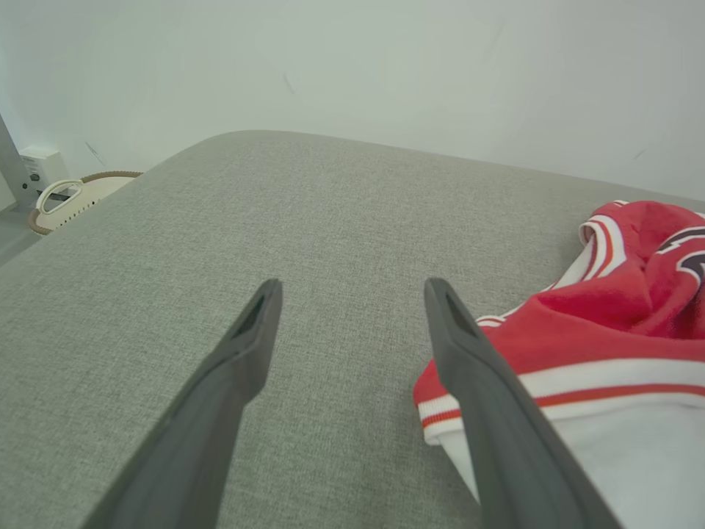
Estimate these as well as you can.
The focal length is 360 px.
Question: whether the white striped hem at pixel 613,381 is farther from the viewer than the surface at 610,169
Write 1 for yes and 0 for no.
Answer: 0

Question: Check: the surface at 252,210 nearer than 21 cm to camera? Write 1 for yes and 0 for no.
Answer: 0

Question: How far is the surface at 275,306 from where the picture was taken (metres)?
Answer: 0.098 m

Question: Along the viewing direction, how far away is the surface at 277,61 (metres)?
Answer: 0.552 m

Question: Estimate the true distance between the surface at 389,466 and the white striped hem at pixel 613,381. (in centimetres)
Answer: 9.1 cm

